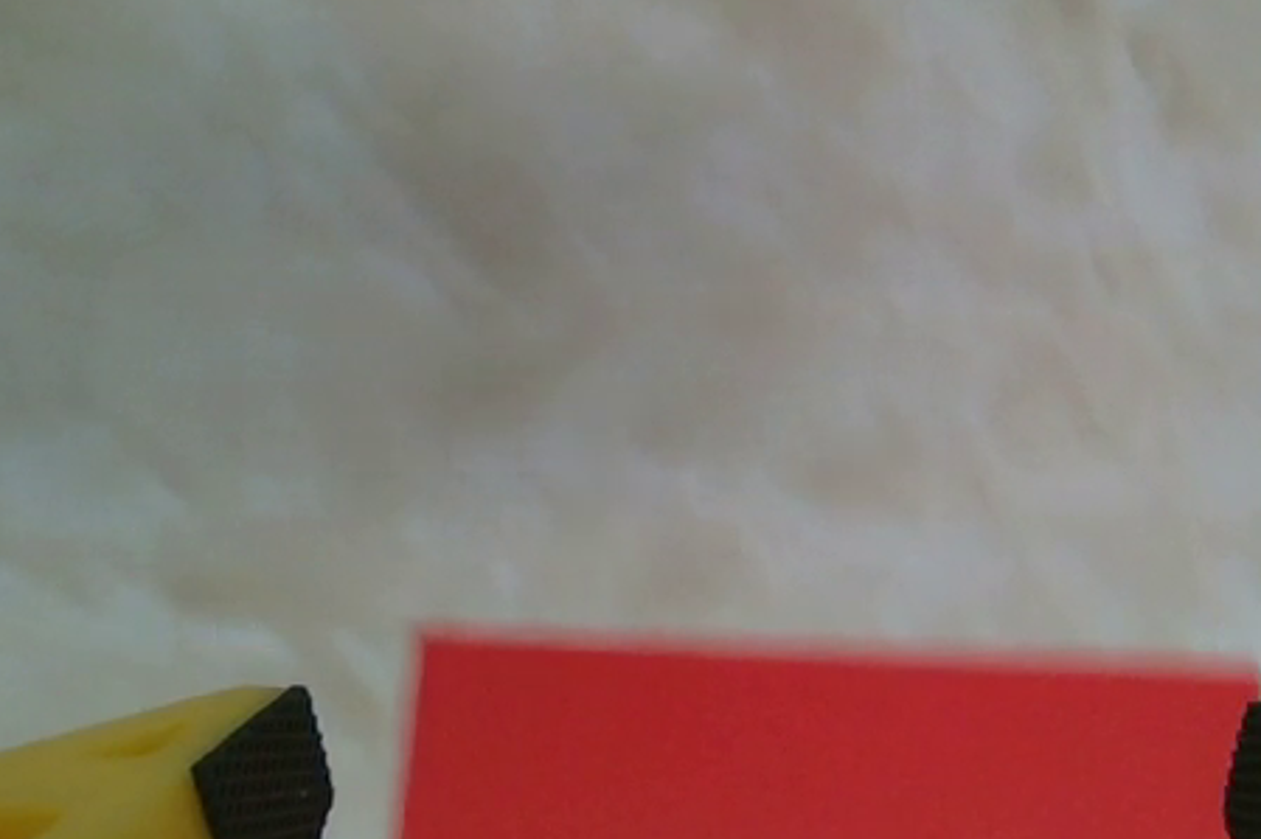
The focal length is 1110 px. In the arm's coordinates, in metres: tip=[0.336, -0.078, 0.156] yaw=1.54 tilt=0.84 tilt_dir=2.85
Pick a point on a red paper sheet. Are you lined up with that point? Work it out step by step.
Red paper sheet: pixel (652, 829)
Where the gripper would land if lowered straight down: (575, 744)
Gap right in the image ≈ 0.017 m
Gap up in the image ≈ -0.016 m
Image right, in the arm's axes = (cos(yaw), sin(yaw)) = (cos(1.54), sin(1.54)) = (0.031, 1.000)
Image up, in the arm's axes = (-sin(yaw), cos(yaw)) = (-1.000, 0.031)
Move = gap right × image right + gap up × image up = 0.017 × (0.031, 1.000) + (-0.016) × (-1.000, 0.031) = (0.017, 0.017) m
New position = tip + move = (0.336, -0.078) + (0.017, 0.017) = (0.353, -0.061) m
Length of the move = √(0.017² + 0.017²) = 0.024 m
Lined up (within 0.02 m)? 0.024 ≥ 0.02, so no
